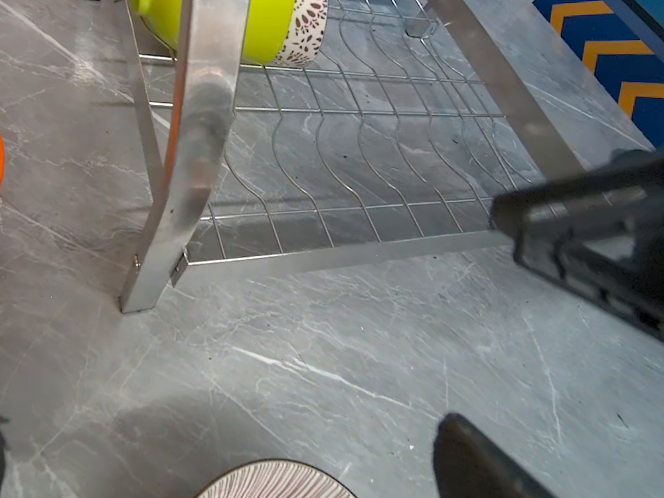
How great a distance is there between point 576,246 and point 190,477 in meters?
0.198

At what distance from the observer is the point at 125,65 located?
31.5 centimetres

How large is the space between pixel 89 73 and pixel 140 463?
0.251 meters

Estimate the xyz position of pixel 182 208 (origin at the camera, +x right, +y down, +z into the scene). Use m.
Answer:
(-0.058, -0.014, 0.164)

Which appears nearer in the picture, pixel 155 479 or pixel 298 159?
pixel 155 479

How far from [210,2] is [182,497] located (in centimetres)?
21.6

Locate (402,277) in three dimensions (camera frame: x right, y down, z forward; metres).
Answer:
(0.048, 0.018, 0.367)

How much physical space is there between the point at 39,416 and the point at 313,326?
0.168 metres

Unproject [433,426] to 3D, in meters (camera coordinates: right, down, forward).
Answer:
(0.058, 0.102, 0.323)

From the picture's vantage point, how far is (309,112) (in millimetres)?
399

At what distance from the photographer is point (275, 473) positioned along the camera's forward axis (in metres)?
0.204

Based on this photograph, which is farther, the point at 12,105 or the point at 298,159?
the point at 298,159

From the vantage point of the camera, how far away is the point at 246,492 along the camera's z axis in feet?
0.676

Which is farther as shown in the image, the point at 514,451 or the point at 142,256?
the point at 514,451

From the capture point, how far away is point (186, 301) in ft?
0.874

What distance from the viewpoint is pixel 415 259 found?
0.381m

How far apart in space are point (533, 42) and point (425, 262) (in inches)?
18.88

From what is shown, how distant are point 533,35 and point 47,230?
0.719 m

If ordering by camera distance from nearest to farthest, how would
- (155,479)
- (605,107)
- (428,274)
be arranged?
(155,479), (428,274), (605,107)

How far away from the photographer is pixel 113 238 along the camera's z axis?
25.7 centimetres

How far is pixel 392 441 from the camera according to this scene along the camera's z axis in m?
0.304

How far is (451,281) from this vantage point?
39.1cm

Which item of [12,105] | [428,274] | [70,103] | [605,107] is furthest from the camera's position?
[605,107]
